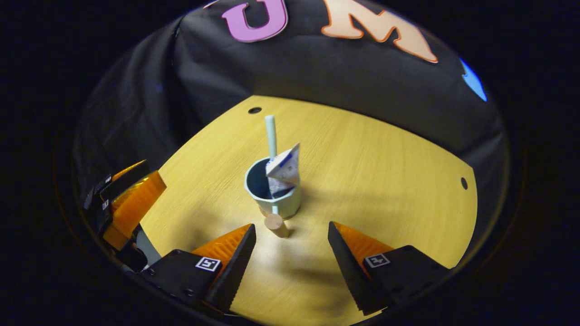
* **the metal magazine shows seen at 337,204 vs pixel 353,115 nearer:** metal magazine shows not visible
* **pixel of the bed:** not visible
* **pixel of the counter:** 385,172
